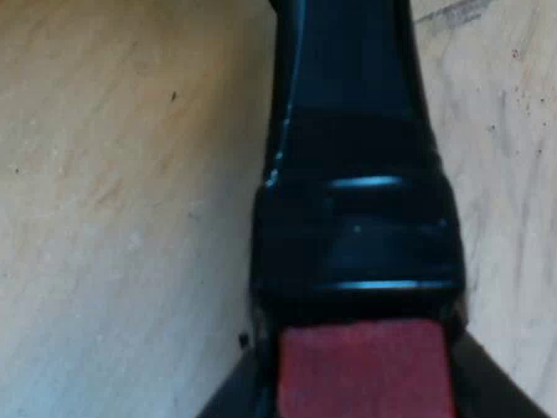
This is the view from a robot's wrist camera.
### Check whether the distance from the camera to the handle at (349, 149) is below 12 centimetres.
yes

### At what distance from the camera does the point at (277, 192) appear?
The depth of the point at (277, 192) is 9.3 centimetres.

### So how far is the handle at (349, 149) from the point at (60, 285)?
The distance from the handle at (349, 149) to the point at (60, 285) is 14.6 centimetres.

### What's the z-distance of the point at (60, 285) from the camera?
Relative to the camera, the point at (60, 285) sits at a depth of 22.0 centimetres.

